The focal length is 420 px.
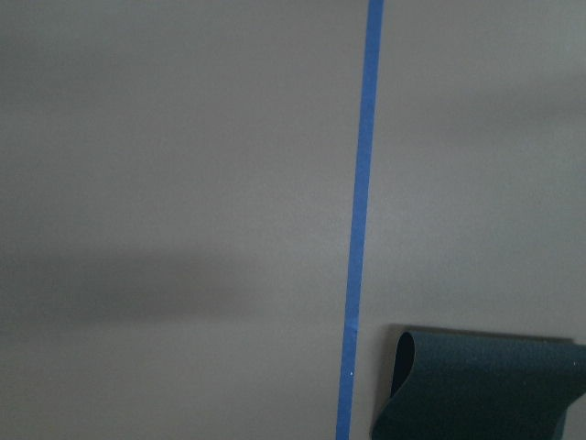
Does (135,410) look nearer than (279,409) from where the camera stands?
Yes

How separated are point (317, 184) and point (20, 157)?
0.17 meters

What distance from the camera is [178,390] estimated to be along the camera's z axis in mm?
256

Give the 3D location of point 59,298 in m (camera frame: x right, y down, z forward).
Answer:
(-0.130, 0.044, 0.234)

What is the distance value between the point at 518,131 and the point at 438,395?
19.4 cm

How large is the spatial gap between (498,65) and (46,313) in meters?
0.33

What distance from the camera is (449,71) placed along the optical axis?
28.5cm

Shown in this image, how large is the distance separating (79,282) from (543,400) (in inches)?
12.87

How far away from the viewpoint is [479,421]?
0.30m

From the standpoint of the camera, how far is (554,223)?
32.1 cm

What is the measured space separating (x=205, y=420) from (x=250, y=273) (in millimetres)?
96

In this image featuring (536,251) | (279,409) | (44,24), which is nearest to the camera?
(44,24)

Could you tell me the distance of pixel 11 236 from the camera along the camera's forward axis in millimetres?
225

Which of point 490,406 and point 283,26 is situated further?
point 490,406

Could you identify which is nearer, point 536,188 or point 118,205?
point 118,205

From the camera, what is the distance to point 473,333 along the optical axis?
1.021ft

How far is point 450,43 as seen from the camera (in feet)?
0.93

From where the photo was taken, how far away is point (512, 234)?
31.2cm

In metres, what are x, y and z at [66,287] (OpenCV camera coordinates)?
(-0.126, 0.038, 0.234)

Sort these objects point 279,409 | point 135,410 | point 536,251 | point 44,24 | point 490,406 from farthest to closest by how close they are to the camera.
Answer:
point 536,251 > point 490,406 > point 279,409 > point 135,410 > point 44,24

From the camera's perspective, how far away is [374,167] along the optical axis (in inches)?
10.90

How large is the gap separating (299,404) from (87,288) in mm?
152

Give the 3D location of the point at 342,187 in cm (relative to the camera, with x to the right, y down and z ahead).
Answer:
(3.2, -2.0, 27.2)
